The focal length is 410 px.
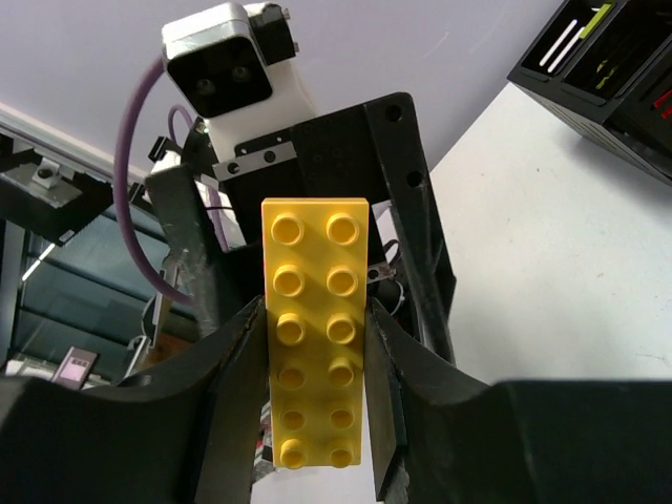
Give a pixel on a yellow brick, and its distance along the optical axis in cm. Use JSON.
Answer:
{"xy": [315, 326], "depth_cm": 13.4}

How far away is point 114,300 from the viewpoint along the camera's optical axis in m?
4.31

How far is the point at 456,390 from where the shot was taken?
0.07m

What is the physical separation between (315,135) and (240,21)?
0.196 ft

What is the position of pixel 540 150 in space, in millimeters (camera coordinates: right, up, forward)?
(281, 148, 563)

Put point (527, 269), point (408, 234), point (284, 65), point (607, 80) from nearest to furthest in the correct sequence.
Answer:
point (408, 234)
point (284, 65)
point (607, 80)
point (527, 269)

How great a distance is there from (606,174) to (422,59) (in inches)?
16.65

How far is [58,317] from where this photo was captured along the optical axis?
438.3 cm

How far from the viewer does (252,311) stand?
0.12m

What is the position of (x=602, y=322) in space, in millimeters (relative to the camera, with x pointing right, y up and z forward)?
(246, -60, 378)

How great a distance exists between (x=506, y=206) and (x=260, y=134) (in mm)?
451

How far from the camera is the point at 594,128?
1.150 ft

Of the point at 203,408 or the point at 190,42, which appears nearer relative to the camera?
the point at 203,408

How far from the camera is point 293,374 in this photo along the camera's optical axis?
13.8 centimetres

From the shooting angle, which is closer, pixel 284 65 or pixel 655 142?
pixel 284 65

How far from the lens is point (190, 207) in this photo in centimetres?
19.9

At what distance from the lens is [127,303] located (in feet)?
14.19

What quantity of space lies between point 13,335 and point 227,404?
18.405 ft
